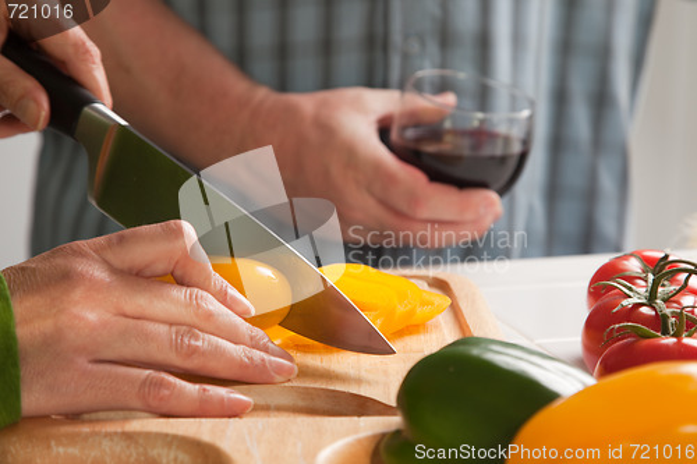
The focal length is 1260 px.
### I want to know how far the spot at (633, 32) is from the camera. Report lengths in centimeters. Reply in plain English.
The camera is 106.5 centimeters from the spot at (633, 32).

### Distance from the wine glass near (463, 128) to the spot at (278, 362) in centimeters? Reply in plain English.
It comes to 23.9 centimeters.

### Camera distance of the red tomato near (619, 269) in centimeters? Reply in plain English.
Close to 70.3 centimeters.

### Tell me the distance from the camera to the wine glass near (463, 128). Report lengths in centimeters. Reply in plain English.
Around 79.5 centimeters.

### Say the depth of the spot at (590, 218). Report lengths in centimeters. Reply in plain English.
107.7 centimeters or so.

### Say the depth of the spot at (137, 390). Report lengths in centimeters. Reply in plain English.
59.0 centimeters from the camera.

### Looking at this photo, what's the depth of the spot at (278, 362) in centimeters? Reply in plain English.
The spot at (278, 362) sits about 62.7 centimeters away.

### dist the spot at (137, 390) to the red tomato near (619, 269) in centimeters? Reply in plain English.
About 28.0 centimeters apart.

